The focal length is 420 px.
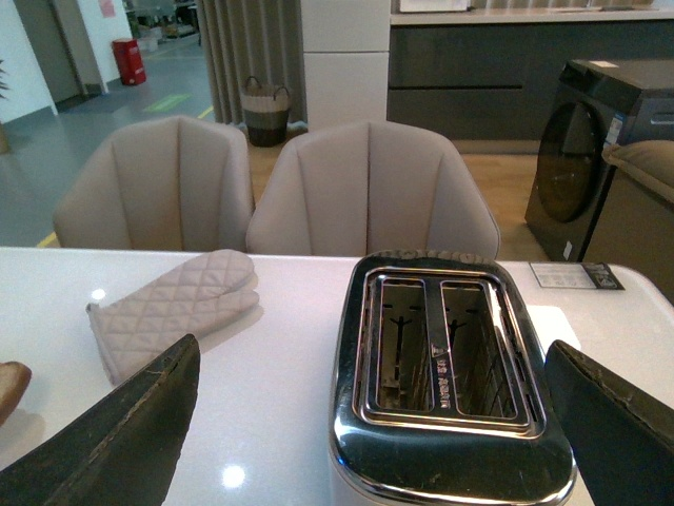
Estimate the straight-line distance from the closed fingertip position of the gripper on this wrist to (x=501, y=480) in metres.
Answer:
0.183

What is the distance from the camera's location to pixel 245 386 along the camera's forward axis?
525 mm

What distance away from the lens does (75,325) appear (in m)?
0.619

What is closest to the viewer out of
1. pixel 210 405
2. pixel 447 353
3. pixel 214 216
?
pixel 447 353

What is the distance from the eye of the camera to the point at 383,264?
1.323ft

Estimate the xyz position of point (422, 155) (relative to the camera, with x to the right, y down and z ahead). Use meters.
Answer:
(0.180, -0.214, 0.878)

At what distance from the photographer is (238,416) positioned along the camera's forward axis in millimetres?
486

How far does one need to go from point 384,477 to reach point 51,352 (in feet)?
1.774

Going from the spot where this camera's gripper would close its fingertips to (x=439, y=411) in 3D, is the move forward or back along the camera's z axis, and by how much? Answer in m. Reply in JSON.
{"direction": "forward", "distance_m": 0.171}

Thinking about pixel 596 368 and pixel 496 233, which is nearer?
pixel 596 368

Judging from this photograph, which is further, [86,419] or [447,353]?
[447,353]

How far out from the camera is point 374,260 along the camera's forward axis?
0.411 metres

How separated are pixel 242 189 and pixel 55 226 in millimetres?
432

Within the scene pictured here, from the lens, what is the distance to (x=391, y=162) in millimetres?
889

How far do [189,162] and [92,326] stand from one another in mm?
472

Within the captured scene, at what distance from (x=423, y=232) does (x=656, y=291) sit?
424 millimetres

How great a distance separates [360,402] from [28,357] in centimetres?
52.2

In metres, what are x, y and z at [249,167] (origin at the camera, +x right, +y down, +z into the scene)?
(-0.187, -0.193, 0.891)

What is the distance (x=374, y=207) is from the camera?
92.0 centimetres

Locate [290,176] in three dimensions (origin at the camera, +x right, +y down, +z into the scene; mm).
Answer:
(-94, -163, 844)

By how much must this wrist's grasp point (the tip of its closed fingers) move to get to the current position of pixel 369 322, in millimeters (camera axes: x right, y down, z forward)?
(18, 30, 242)

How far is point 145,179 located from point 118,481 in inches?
39.04

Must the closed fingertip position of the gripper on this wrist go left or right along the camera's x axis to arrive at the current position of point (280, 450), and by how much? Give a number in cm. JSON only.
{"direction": "left", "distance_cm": 6.9}

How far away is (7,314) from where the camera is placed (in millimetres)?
639

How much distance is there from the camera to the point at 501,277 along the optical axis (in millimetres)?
387

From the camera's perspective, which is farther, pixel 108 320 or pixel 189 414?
pixel 108 320

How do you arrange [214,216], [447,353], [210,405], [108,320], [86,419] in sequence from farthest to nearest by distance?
[214,216] > [108,320] > [210,405] > [447,353] > [86,419]
